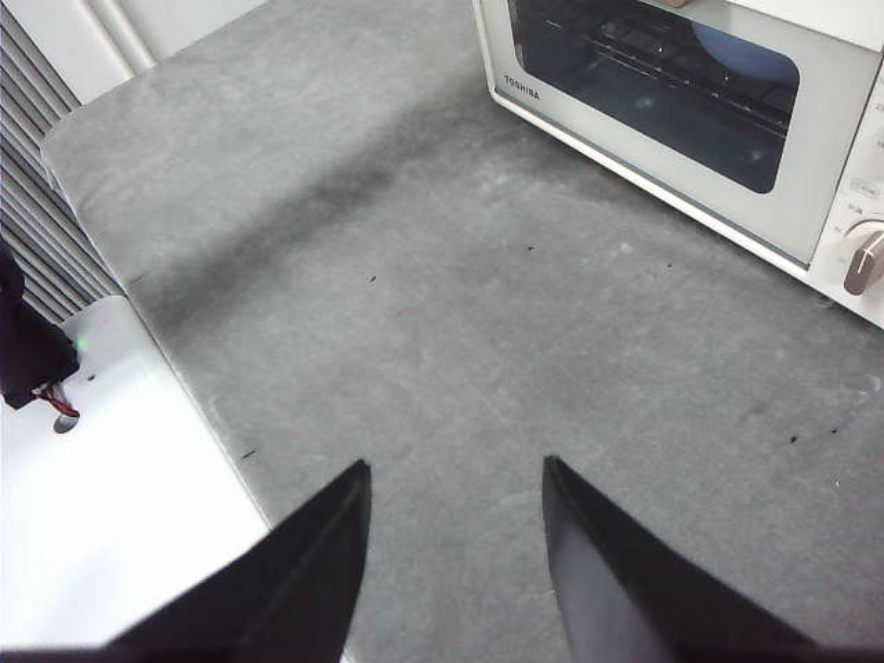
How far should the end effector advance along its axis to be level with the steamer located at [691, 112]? Approx. 279 millimeters.
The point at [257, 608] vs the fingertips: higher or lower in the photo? Lower.
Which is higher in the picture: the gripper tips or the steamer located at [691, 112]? The steamer located at [691, 112].
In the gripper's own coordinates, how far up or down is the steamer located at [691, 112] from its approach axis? Up: 58 millimeters.
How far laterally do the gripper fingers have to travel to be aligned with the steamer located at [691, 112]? Right: 138 millimeters.
